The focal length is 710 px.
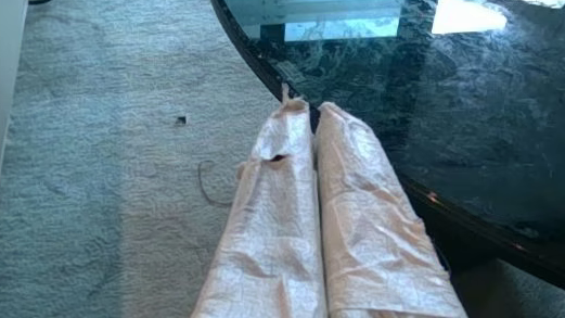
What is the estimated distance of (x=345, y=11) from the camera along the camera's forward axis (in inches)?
22.20

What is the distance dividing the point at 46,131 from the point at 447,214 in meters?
0.81

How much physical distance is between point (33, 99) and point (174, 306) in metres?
0.48

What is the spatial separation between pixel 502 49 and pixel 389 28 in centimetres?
8.5

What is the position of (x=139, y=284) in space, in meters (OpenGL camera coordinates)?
(-0.185, -0.163, -0.892)

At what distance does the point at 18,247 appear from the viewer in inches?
36.22

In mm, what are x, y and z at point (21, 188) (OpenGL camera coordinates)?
(-380, -43, -996)

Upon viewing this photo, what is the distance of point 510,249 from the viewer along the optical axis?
407 millimetres

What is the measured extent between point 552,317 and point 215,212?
459 mm

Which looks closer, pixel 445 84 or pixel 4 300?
pixel 445 84

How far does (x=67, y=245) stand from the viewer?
92.8 centimetres

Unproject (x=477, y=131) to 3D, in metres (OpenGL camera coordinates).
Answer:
(0.128, 0.017, -0.470)

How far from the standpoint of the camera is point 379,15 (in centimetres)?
56.2

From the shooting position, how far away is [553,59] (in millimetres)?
528

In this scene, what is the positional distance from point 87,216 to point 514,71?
0.65 m

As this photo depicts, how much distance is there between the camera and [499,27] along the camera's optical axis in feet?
1.82

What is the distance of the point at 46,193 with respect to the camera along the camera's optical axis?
991 mm

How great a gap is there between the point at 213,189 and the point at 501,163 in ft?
2.02

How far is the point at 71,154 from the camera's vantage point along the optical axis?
105.1 cm
